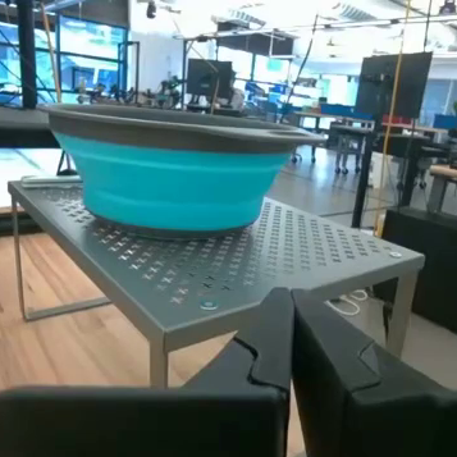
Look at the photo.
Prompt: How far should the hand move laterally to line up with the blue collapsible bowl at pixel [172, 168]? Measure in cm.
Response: left by 6.1 centimeters

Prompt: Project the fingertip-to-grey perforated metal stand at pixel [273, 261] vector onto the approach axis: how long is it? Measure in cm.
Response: 16.2 centimeters

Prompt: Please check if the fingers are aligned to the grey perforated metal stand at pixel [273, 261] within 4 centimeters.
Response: no

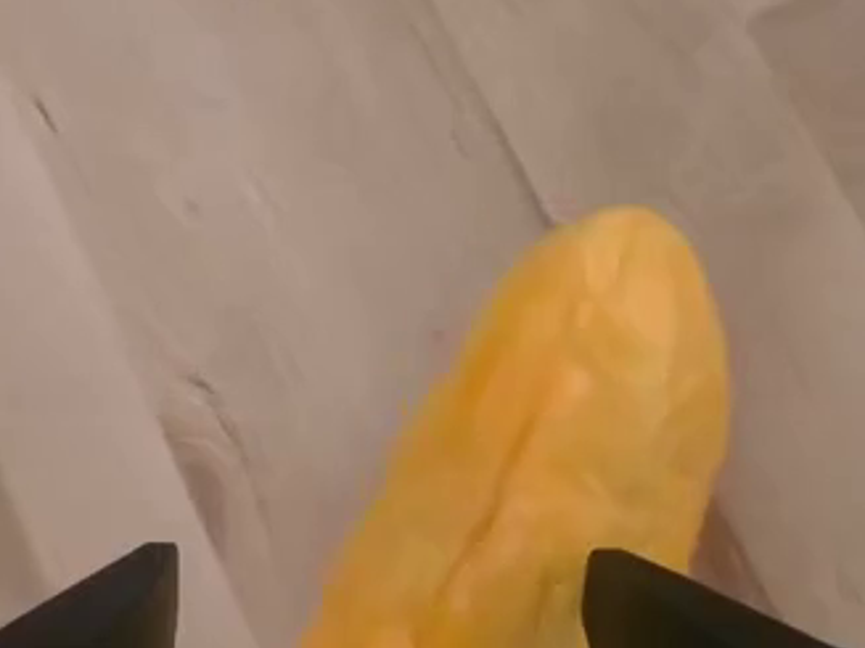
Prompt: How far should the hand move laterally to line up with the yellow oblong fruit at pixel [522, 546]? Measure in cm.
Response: right by 1.8 centimeters

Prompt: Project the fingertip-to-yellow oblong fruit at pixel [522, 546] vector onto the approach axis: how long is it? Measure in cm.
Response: 1.0 centimeters

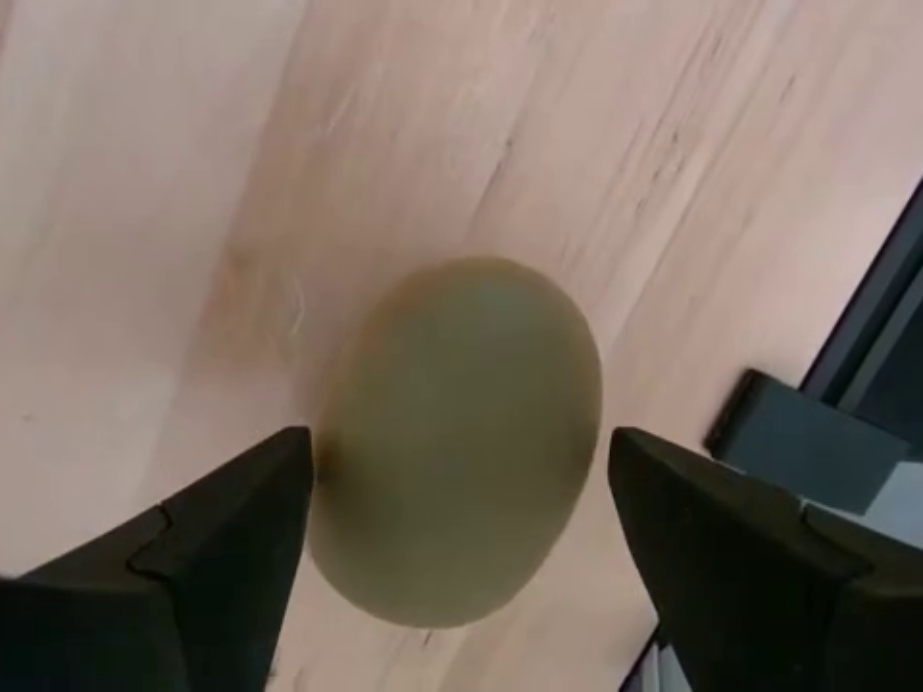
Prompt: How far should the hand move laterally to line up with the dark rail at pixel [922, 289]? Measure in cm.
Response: right by 12.6 centimeters

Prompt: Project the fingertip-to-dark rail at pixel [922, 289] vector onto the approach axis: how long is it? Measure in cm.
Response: 6.3 centimeters

